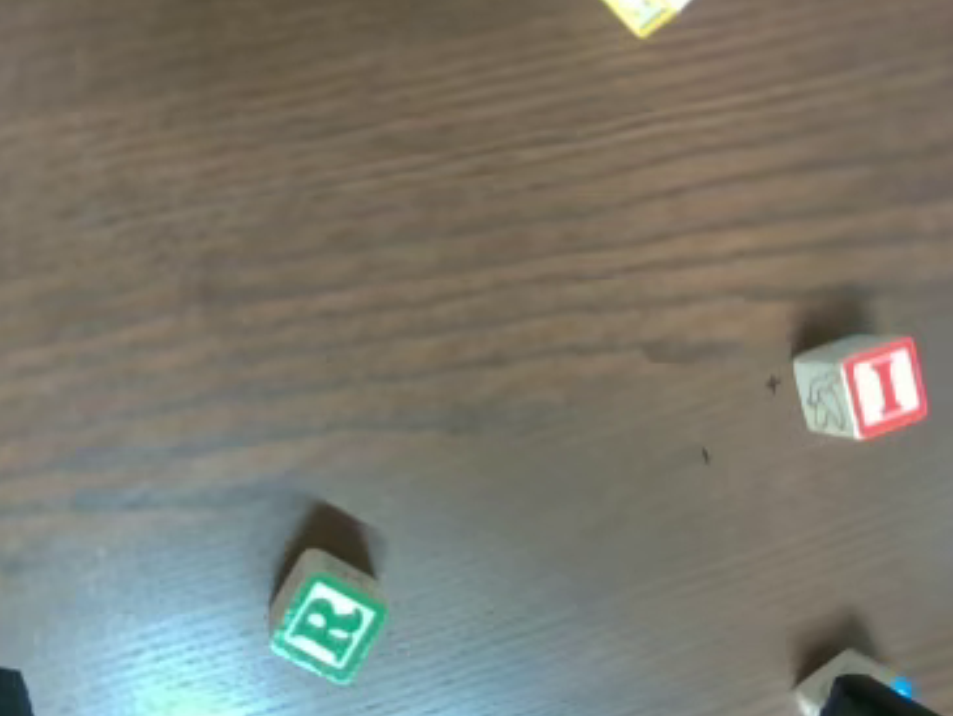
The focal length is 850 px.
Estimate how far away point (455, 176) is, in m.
0.298
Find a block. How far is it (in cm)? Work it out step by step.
Position in the image: (855, 374)
Opposite edges: (849, 337), (873, 434)
Apparent size = √((873 - 849)² + (434 - 337)²) = 100 px
Actual size ≈ 3.6 cm
Distance from the camera = focal length · actual size / apparent size = 850 · 3.6 / 100 = 30.6 cm
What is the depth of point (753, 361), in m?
0.325
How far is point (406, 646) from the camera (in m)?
0.314
